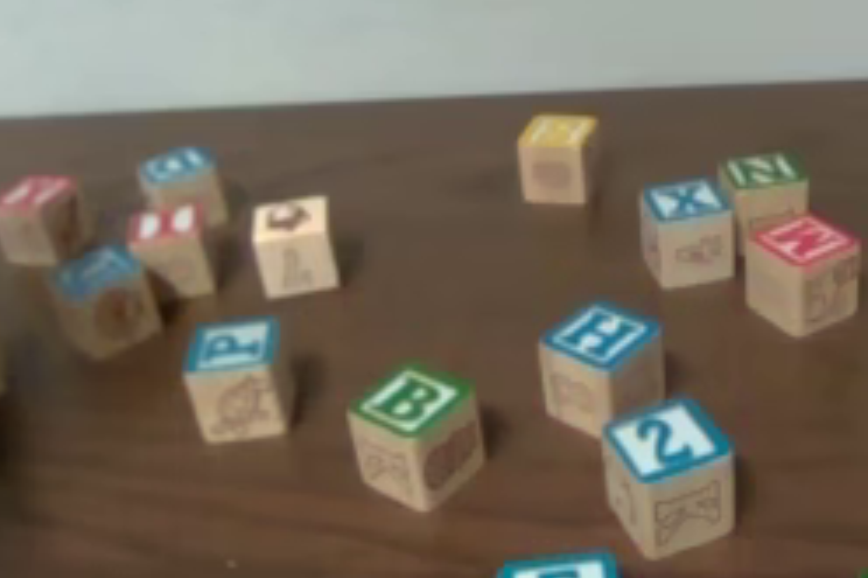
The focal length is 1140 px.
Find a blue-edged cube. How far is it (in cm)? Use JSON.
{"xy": [607, 345], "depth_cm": 36.2}
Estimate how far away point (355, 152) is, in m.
0.585
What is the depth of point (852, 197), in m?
0.490
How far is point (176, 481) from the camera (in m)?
0.379
